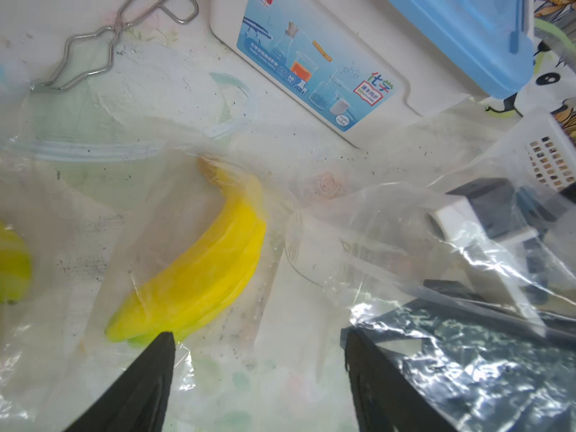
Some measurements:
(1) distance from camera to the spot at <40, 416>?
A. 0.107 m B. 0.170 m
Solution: B
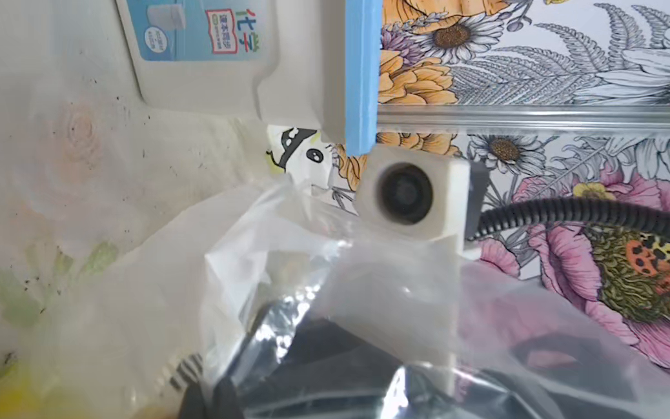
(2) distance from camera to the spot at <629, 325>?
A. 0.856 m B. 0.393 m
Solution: A
